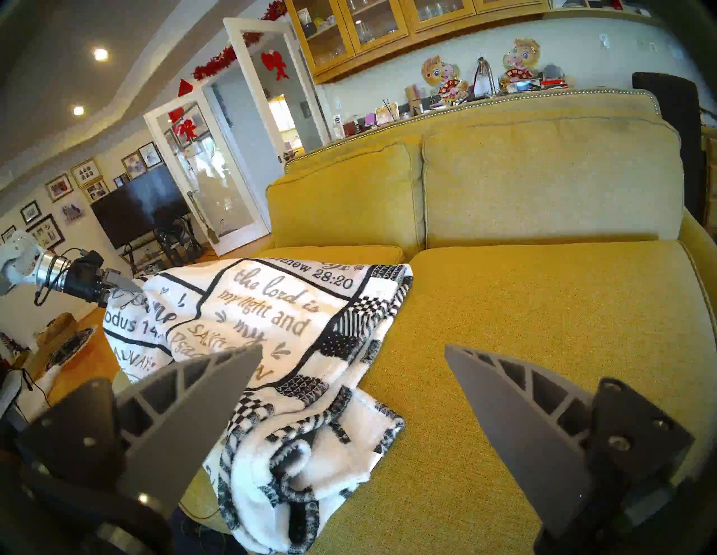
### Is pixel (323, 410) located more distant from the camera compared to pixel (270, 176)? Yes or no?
No

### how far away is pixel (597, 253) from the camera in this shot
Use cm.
It's roughly 42 centimetres from the lens.

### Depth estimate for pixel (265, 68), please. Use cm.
197 centimetres.

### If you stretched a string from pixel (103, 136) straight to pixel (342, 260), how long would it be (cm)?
Around 522 centimetres.

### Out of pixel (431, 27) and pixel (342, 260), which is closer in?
Pixel (342, 260) sits closer.

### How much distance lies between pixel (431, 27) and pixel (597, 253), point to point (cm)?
Estimated: 185 centimetres.

